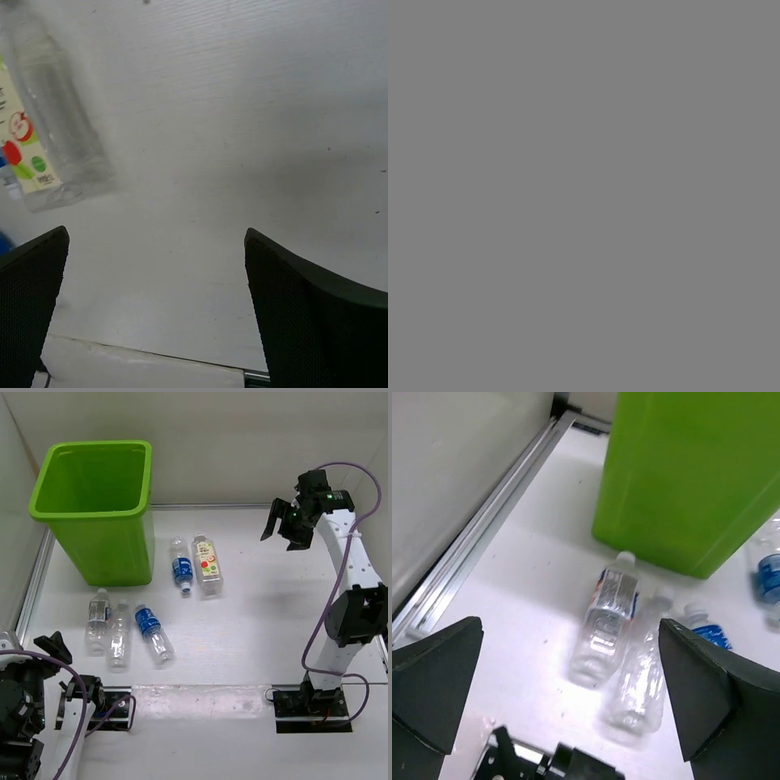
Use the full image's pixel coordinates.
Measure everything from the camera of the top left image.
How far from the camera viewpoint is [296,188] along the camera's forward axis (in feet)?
1.09

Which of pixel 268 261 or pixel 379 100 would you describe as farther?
pixel 379 100

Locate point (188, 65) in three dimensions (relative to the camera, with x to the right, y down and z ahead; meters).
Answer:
(-0.006, -0.124, 0.306)

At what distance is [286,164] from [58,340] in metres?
0.53

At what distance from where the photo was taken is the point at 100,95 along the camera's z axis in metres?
0.34

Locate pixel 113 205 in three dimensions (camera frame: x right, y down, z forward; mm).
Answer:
(-104, 15, 403)

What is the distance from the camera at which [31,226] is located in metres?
0.46

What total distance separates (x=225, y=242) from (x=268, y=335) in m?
0.27

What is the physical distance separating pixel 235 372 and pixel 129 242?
10.03 inches

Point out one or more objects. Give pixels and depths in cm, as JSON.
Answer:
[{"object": "fruit-label bottle", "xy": [23, 121], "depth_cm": 28.6}]

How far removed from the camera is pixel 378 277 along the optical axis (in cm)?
34.9

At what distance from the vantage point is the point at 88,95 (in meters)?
0.35

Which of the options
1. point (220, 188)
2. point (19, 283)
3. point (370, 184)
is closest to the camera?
point (19, 283)

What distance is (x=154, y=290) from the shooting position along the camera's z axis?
44.8cm

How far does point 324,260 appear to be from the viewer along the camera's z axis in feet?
1.16

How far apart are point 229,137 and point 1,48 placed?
0.23 m

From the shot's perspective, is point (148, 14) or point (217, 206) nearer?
point (148, 14)

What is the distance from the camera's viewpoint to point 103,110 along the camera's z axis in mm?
349
